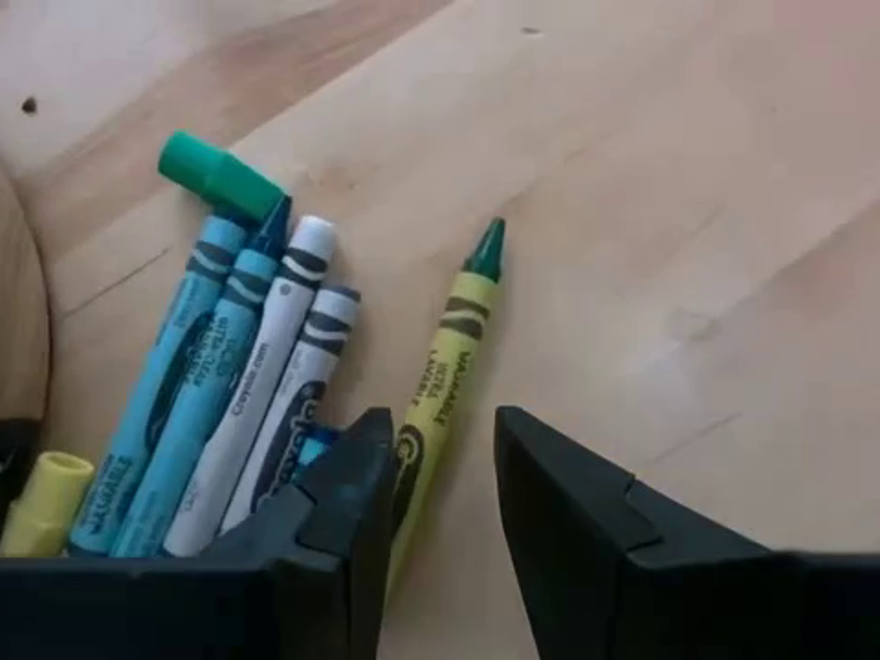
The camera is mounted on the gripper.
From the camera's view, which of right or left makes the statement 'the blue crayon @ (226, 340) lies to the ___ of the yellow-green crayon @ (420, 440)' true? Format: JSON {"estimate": "left"}
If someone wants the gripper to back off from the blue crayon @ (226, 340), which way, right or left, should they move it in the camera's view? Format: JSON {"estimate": "right"}
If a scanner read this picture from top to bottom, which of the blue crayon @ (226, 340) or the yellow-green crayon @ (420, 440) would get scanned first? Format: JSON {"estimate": "the blue crayon"}
